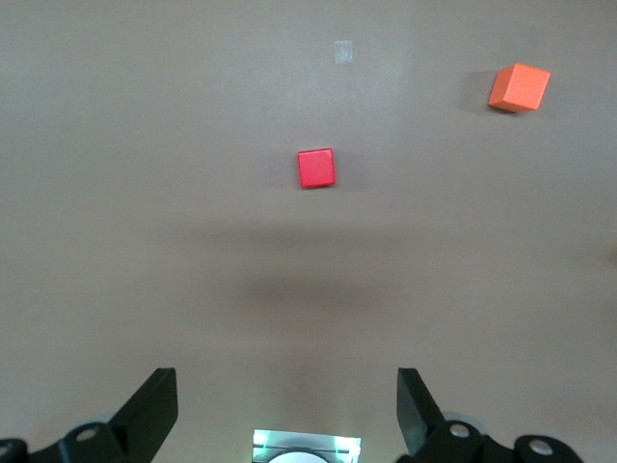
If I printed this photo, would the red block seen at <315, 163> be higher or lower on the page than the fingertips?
higher

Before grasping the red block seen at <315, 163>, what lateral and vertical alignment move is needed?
right: 1.6 centimeters and up: 13.1 centimeters

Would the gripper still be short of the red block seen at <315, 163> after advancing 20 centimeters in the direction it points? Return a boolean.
true

